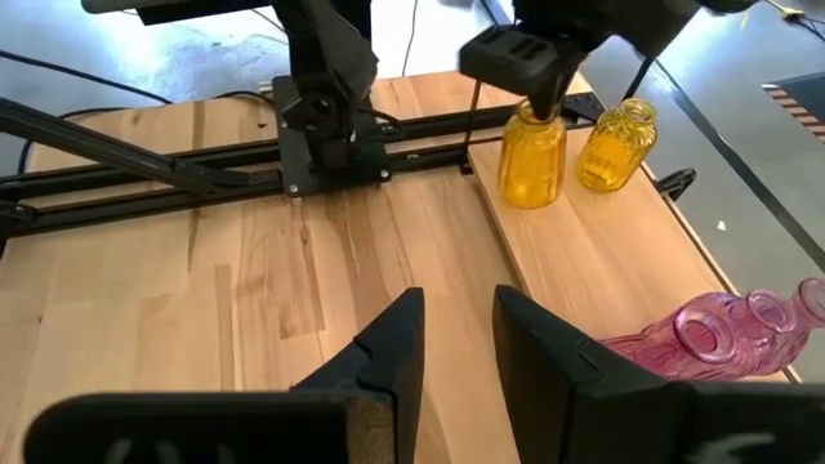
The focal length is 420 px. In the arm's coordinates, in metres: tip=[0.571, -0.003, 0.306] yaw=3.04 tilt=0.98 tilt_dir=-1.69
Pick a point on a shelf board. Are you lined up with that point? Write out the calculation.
Shelf board: pixel (606, 263)
Spot straight below the gripper: (421, 461)
Gap right in the picture ≈ 0.186 m
Gap up in the picture ≈ 0.175 m
Picture right, in the arm's axes = (cos(yaw), sin(yaw)) = (cos(3.04), sin(3.04)) = (-0.995, 0.101)
Picture up, in the arm's axes = (-sin(yaw), cos(yaw)) = (-0.101, -0.995)
Move = gap right × picture right + gap up × picture up = 0.186 × (-0.995, 0.101) + 0.175 × (-0.101, -0.995) = (-0.203, -0.155) m
Target = tip + move = (0.571, -0.003) + (-0.203, -0.155) = (0.368, -0.158) m
Distance to move = √((-0.203)² + (-0.155)²) = 0.255 m
Lined up (within 0.02 m)? 0.255 ≥ 0.02, so no
